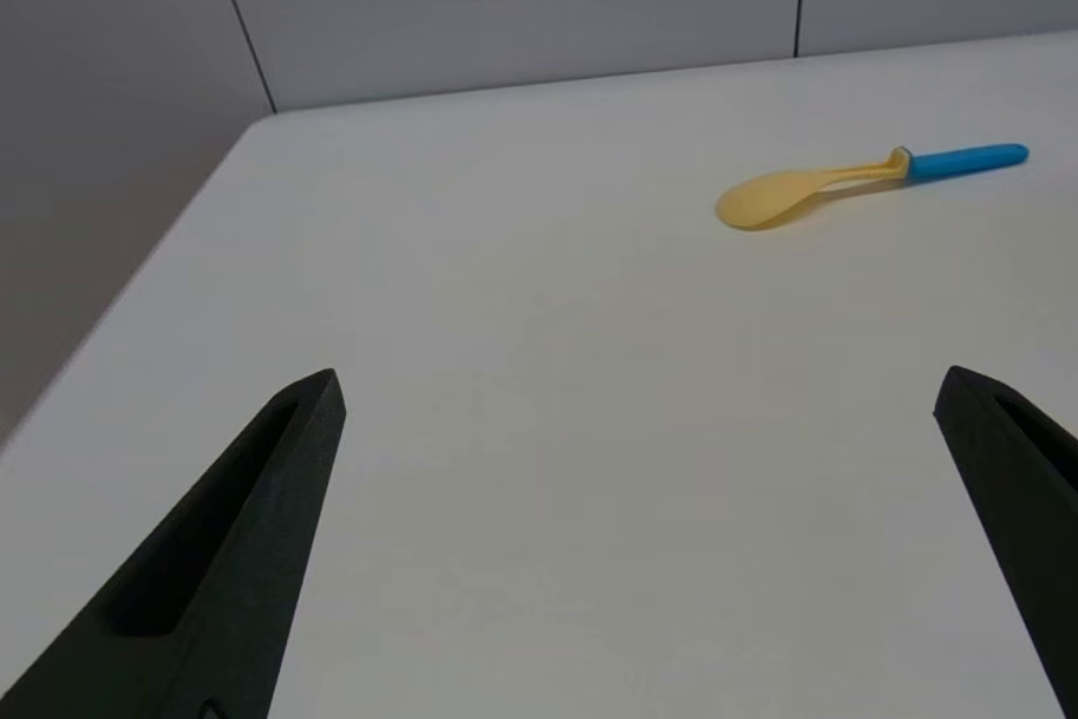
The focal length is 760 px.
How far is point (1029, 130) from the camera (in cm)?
45.1
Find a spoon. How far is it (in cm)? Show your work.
Pixel: (778, 190)
Endpoints: (715, 213), (980, 146)
Apparent size = sqrt((980 - 715)^2 + (213 - 146)^2) = 273 px
Real size ≈ 15.4 cm
Distance from the camera = focal length * real size / apparent size = 760 * 15.4 / 273 = 42.9 cm
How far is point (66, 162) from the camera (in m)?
0.605
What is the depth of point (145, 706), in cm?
6.4
